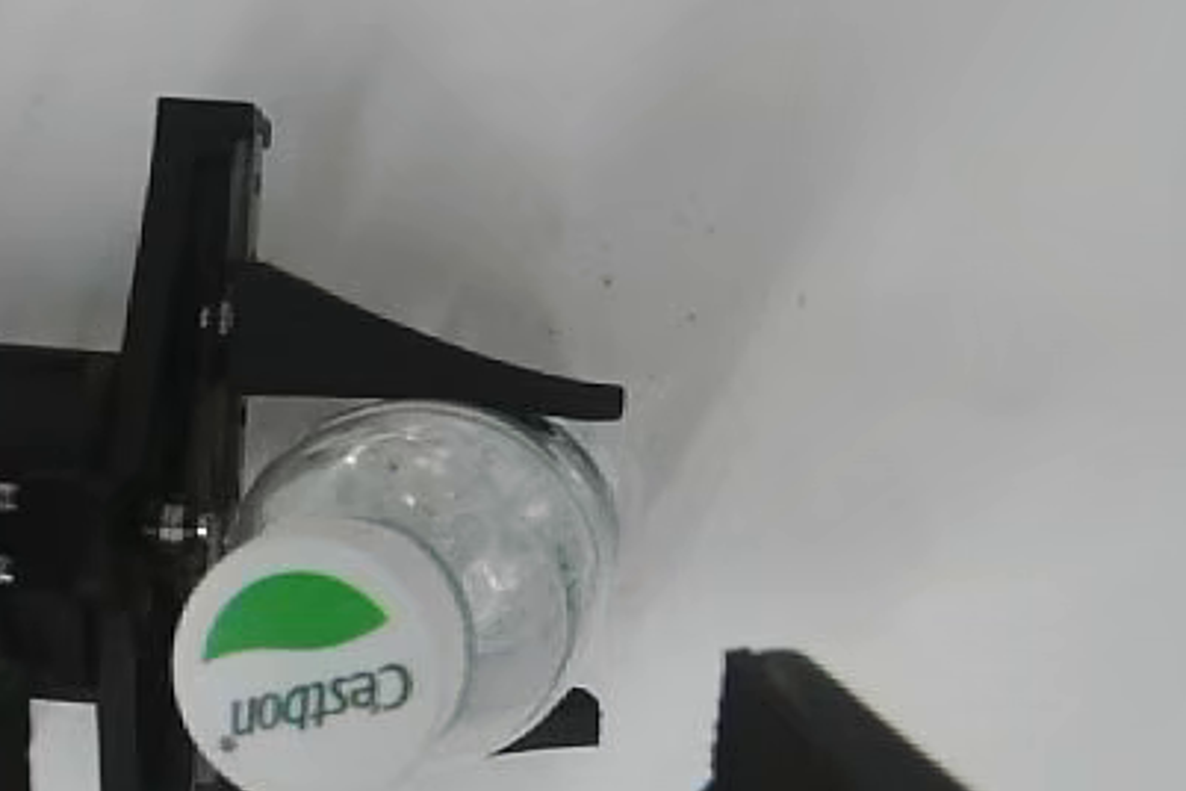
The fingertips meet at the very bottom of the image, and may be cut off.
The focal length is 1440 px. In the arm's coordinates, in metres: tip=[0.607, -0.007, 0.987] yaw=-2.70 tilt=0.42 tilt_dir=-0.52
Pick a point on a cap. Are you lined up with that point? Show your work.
Cap: pixel (320, 665)
Where the gripper would land: (449, 674)
Offset right in the image ≈ -0.013 m
Offset up in the image ≈ 0.002 m
Image right, in the arm's axes = (cos(yaw), sin(yaw)) = (cos(-2.70), sin(-2.70)) = (-0.904, -0.427)
Image up, in the arm's axes = (-sin(yaw), cos(yaw)) = (0.427, -0.904)
Move = offset right · image right + offset up · image up = -0.013 · (-0.904, -0.427) + 0.002 · (0.427, -0.904) = (0.013, 0.004) m
Target = tip + move = (0.607, -0.007) + (0.013, 0.004) = (0.620, -0.003) m
Length of the move = √(0.013² + 0.004²) = 0.014 m
Lined up (within 0.02 m)? 0.014 < 0.02, so yes
